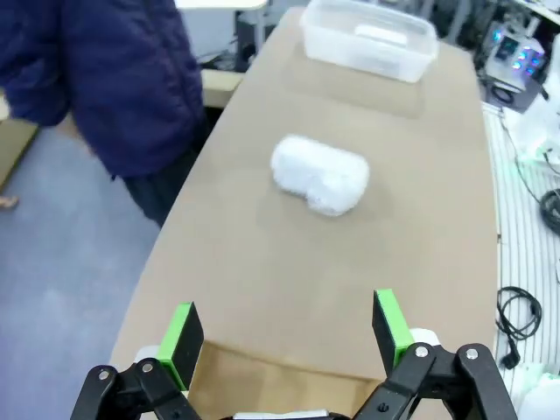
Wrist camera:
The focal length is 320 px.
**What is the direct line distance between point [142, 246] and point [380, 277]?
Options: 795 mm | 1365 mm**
1365 mm

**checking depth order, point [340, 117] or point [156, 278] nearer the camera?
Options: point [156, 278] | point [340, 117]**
point [156, 278]

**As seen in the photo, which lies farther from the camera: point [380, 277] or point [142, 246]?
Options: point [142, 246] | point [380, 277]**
point [142, 246]

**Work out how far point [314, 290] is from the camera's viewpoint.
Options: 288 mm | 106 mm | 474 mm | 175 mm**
474 mm

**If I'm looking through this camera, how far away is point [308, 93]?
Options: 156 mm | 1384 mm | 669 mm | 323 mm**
669 mm

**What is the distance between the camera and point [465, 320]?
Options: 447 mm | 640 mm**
447 mm

